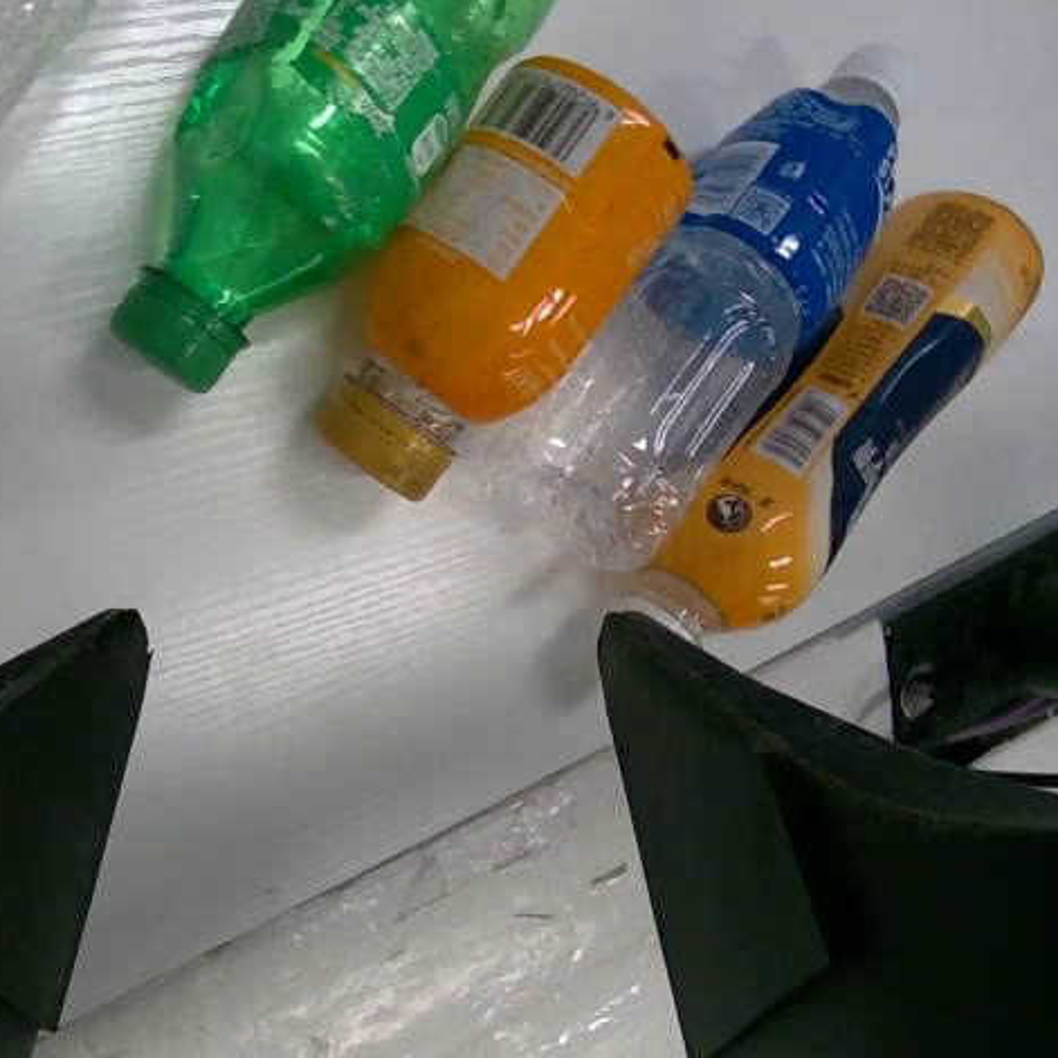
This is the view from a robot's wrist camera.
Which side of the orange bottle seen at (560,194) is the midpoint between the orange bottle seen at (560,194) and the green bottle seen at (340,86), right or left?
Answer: Left
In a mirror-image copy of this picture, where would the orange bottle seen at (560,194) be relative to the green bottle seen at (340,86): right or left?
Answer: Left
